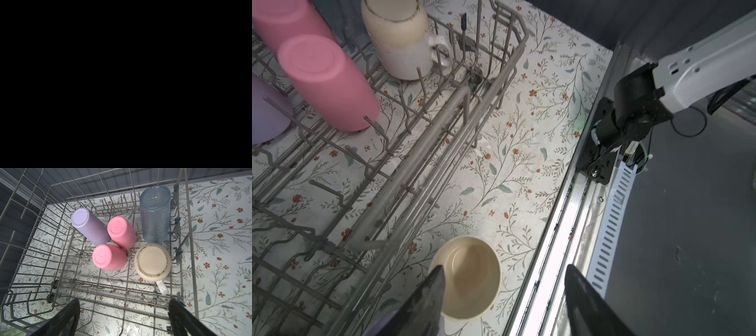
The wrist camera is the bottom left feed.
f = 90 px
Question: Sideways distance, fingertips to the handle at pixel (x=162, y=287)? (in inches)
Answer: Right by 3.7 inches.

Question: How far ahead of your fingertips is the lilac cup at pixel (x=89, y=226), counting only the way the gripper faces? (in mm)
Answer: 213 millimetres.

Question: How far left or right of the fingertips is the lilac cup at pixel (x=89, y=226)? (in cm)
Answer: Left by 9.8 centimetres.

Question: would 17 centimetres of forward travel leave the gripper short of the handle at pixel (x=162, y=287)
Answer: No.

